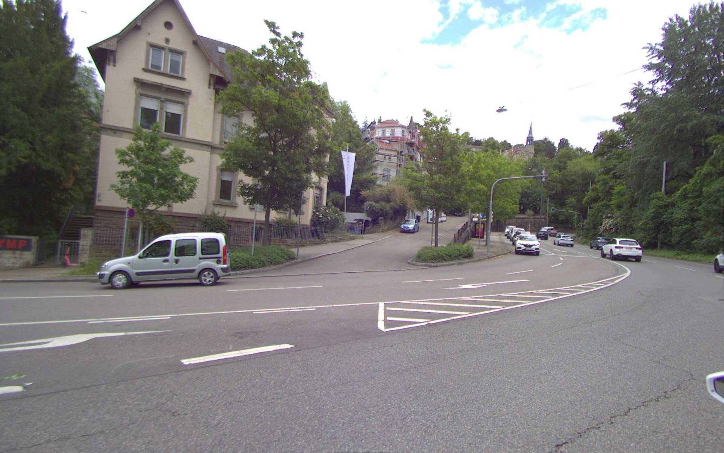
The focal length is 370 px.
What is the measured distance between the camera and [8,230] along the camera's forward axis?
18913 millimetres

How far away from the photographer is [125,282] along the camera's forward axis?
12464 millimetres

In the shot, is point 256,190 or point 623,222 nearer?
point 256,190

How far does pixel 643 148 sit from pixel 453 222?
2527 cm

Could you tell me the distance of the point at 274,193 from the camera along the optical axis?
785 inches

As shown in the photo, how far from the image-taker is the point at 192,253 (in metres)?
12.4

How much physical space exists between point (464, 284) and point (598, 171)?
62.2 meters

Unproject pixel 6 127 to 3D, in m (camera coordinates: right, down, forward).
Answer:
(-17.50, -4.77, 18.13)

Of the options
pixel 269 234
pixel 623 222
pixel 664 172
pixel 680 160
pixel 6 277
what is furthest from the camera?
pixel 623 222

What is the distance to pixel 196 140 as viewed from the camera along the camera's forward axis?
23.6 meters

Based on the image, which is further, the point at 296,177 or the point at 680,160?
the point at 680,160

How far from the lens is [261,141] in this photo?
20.9 meters

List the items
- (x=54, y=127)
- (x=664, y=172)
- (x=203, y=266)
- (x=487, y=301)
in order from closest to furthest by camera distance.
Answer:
(x=487, y=301), (x=203, y=266), (x=54, y=127), (x=664, y=172)

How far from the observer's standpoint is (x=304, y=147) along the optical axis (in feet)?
68.9

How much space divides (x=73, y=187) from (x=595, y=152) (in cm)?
7254

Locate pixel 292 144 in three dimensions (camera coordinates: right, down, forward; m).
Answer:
(-3.70, -4.15, 18.95)

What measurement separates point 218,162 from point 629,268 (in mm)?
22070

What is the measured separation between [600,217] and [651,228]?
15.2m

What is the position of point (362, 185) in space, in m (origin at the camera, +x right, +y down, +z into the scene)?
(-0.27, -5.39, 47.64)

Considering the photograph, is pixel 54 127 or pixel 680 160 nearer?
pixel 54 127

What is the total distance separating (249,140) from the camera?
16.6 m

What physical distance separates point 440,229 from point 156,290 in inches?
1437

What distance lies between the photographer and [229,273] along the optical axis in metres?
12.8
